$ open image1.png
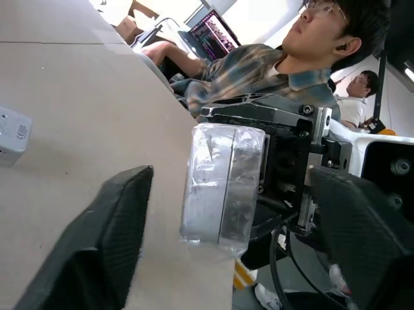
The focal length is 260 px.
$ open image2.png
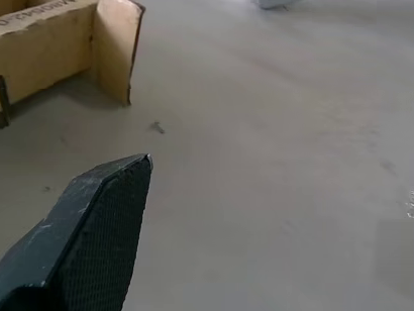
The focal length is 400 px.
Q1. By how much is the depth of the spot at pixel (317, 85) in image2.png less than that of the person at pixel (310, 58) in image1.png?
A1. 56.6 centimeters

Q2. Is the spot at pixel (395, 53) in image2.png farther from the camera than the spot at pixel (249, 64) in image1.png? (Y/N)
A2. N

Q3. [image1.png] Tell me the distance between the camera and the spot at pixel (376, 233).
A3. 6.5 centimeters

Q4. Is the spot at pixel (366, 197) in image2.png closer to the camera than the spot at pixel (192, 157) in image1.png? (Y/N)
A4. N

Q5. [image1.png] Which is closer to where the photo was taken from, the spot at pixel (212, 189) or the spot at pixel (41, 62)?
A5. The spot at pixel (212, 189)

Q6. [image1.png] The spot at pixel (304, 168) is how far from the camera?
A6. 13.7 centimeters

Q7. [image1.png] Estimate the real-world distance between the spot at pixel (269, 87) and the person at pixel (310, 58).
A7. 15.1 centimeters

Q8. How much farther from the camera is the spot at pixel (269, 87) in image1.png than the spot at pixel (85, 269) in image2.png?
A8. 78.5 centimeters

